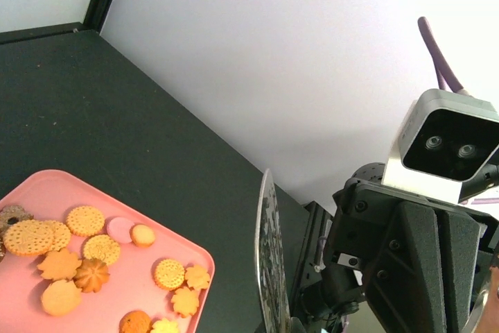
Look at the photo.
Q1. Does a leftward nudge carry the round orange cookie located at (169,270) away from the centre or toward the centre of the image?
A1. away from the centre

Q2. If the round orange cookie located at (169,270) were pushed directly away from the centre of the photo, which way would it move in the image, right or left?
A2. left

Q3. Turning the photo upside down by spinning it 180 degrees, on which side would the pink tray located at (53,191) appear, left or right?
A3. right

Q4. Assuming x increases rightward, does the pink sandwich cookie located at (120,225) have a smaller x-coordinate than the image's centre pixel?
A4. yes

